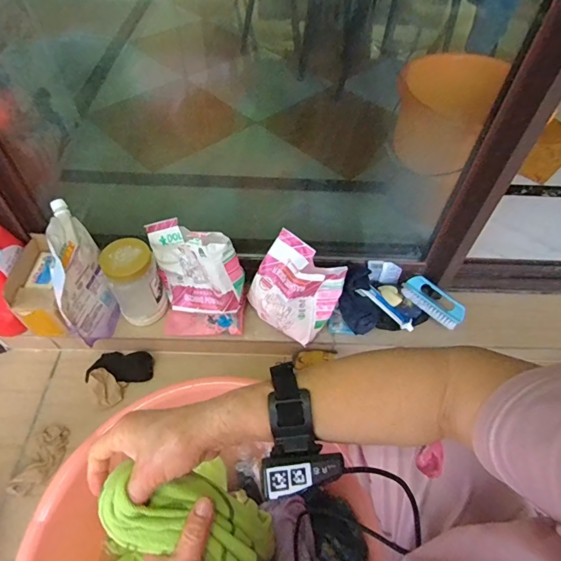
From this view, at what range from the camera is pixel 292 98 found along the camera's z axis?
1.449 metres

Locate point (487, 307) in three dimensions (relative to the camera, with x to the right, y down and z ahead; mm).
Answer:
(474, 61, 913)

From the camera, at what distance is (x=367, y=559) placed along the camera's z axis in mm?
556

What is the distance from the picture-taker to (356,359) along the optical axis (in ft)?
1.124

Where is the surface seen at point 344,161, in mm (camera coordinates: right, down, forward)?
(187, -350, 1166)

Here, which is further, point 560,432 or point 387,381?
point 387,381

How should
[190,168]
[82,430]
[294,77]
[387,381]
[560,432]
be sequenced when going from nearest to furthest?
[560,432] → [387,381] → [82,430] → [190,168] → [294,77]

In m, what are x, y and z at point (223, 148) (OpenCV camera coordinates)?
(-0.172, -0.400, 1.202)

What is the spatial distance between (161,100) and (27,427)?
0.996 metres

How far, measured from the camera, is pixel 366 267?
85.5 cm

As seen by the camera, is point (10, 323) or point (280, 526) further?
point (10, 323)

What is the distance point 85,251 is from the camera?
756 mm

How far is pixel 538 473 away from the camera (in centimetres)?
22.7

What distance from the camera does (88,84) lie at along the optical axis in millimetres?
1267

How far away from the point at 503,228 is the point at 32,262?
3.708 feet

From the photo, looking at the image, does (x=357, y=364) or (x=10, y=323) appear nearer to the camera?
(x=357, y=364)

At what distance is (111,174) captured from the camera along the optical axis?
3.636ft

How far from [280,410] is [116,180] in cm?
97.4

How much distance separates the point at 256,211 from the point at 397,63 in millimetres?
1377

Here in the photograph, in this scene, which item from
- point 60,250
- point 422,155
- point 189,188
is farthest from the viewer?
point 189,188

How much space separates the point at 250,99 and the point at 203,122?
28.1 centimetres

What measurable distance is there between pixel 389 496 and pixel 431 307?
1.649 ft

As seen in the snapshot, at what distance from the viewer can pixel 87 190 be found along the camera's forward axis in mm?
1055
